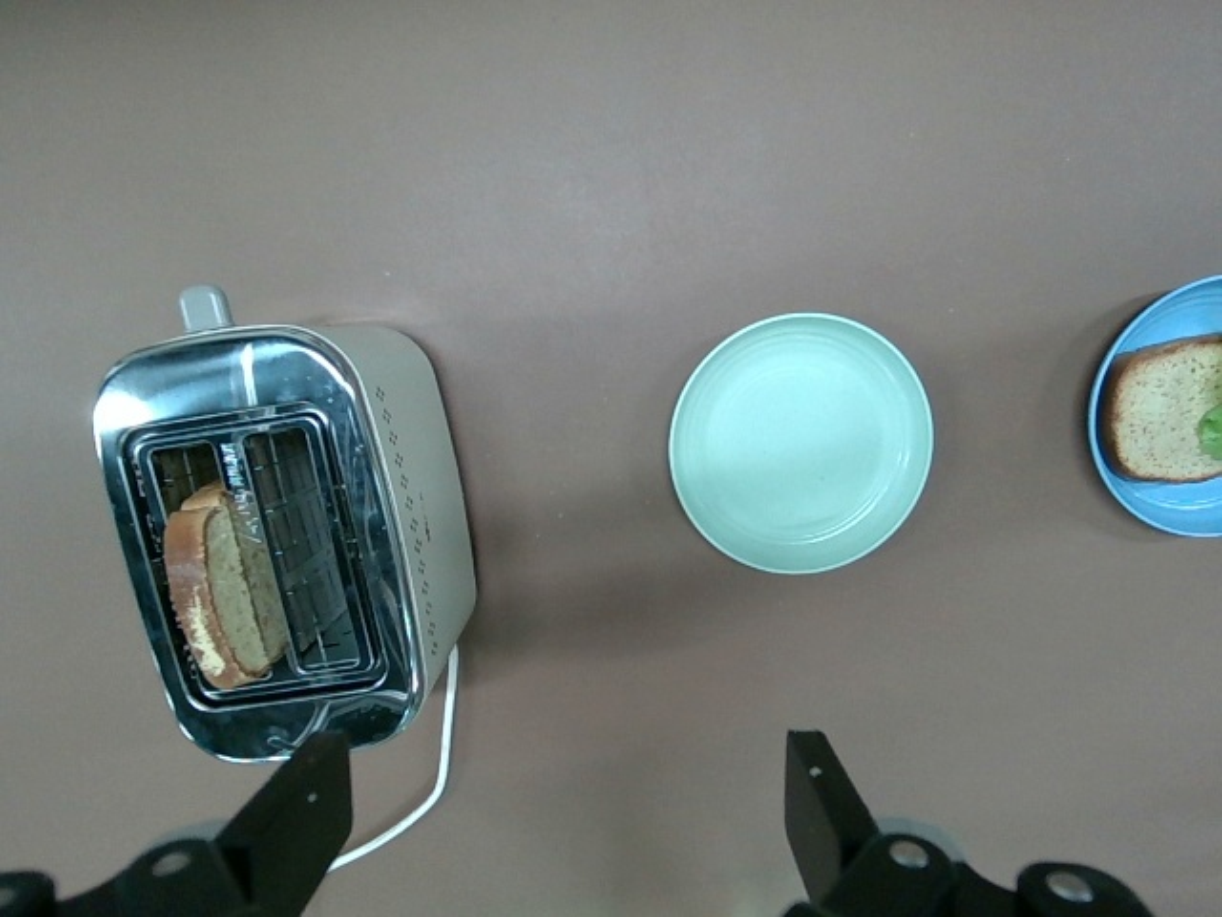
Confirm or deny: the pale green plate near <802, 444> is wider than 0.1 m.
yes
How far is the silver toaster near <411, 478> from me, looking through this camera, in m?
0.454 m
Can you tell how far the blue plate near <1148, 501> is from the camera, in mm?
573 mm
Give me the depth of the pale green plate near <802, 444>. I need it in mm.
573 mm
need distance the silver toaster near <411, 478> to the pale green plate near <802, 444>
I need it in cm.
29.6 cm
